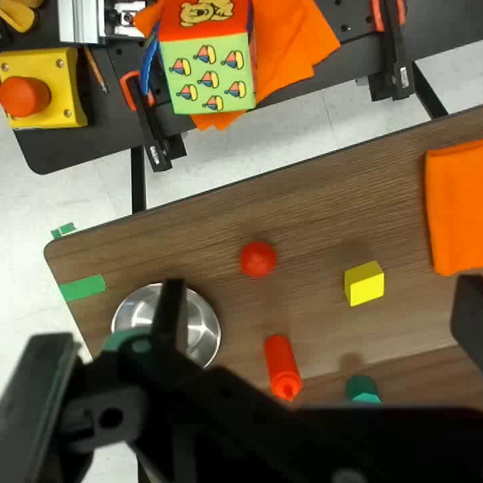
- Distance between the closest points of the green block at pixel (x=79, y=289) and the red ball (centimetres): 18.2 cm
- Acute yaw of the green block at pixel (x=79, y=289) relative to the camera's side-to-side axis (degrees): 16 deg
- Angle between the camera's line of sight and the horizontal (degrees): 69 deg
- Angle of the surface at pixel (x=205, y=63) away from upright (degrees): 54 deg
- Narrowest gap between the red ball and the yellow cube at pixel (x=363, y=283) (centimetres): 8.4 cm
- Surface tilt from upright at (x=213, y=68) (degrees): 56 deg
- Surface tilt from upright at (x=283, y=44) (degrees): 86 deg
